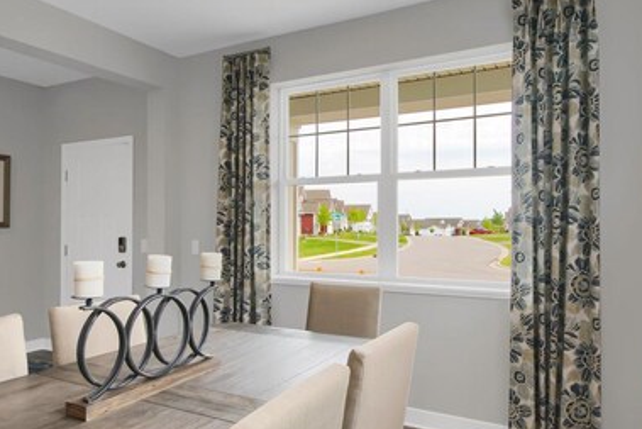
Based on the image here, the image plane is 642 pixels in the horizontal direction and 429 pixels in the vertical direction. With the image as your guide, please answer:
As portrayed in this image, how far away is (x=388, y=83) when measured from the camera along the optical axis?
3485 mm

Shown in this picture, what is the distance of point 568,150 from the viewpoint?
275 cm

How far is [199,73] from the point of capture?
4117mm

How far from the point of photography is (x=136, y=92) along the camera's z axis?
4608mm

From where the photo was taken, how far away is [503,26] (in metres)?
2.99

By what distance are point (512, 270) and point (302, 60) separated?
202 cm

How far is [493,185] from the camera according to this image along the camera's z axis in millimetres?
3209

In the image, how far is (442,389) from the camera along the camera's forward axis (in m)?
3.16

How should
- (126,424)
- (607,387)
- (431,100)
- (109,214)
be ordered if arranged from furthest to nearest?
(109,214)
(431,100)
(607,387)
(126,424)

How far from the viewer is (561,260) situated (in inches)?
109

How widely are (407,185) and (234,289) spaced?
148 centimetres

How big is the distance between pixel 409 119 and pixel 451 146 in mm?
350

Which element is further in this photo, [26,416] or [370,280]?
[370,280]

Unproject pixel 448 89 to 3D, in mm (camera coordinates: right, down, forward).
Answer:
(821, -813, 3327)

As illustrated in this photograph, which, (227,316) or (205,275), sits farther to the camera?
(227,316)

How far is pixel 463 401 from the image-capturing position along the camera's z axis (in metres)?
3.10

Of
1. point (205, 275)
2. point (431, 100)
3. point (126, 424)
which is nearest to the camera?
point (126, 424)

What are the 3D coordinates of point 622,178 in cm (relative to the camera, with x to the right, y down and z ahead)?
(157, -19, 271)

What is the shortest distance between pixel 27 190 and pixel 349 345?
4.22m

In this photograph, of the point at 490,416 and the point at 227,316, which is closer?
the point at 490,416

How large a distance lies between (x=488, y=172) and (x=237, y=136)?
1804 millimetres

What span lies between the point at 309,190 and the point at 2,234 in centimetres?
313

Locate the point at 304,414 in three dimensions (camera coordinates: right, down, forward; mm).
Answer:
(-35, 406, 1040)
